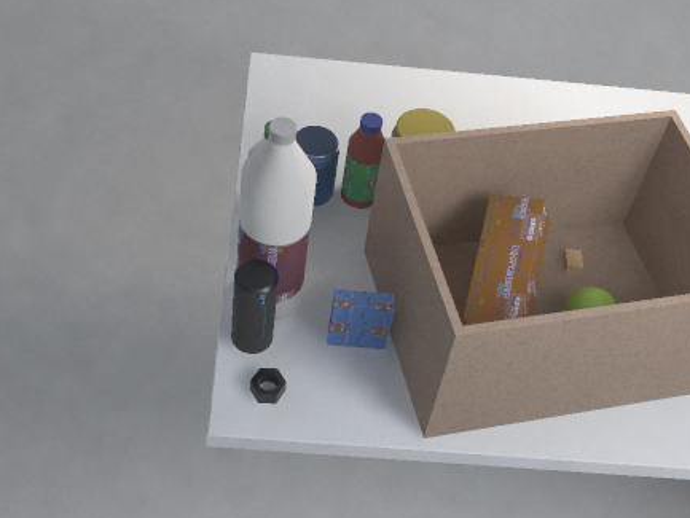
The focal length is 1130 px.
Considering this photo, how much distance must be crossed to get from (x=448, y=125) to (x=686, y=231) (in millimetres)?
344

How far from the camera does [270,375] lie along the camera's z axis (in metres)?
1.398

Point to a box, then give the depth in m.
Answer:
(507, 260), 1.411 m

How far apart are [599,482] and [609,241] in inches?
24.85

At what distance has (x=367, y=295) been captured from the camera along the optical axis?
1402 millimetres

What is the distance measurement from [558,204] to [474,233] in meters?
0.124

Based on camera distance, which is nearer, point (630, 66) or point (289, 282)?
point (289, 282)

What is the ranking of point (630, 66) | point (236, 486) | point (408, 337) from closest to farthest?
1. point (408, 337)
2. point (236, 486)
3. point (630, 66)

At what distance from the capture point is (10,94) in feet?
8.293

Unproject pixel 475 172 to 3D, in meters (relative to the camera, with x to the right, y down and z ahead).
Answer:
(0.171, -0.112, 1.467)

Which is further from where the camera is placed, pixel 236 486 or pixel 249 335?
pixel 236 486

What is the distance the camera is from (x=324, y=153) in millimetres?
1523

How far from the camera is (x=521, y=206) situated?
4.730 feet

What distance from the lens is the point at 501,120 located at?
1754mm

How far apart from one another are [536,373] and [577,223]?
36.1 centimetres

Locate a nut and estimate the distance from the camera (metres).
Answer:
[268, 376], 1.401 metres

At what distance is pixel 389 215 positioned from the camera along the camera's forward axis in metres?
1.410

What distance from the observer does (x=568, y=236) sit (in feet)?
5.287

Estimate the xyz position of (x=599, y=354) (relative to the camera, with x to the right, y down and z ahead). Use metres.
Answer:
(0.299, 0.112, 1.322)

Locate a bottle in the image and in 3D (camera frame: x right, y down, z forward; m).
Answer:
(362,161), at (0.024, -0.133, 1.534)
